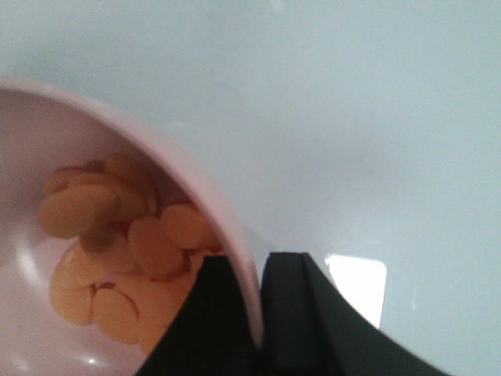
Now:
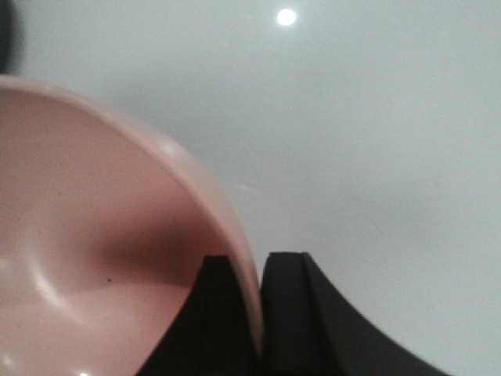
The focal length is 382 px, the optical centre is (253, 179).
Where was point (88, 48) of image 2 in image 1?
out of view
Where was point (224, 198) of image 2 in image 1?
hidden
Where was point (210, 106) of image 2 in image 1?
hidden
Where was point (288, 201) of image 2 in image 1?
hidden
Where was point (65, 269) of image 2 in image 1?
out of view
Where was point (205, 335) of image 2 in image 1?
on the gripper
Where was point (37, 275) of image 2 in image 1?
out of view
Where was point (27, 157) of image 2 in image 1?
out of view
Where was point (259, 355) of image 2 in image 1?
on the gripper
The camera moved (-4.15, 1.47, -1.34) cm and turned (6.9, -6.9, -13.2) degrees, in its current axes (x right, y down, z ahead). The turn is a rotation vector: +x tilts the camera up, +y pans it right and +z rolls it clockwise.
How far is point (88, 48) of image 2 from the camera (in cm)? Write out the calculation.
Same point in image 1: out of view, so can't triangulate
Estimated depth ~ 26.1 cm
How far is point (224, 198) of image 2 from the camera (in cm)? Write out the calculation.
Same point in image 1: hidden, so can't triangulate
Estimated depth ~ 21.1 cm
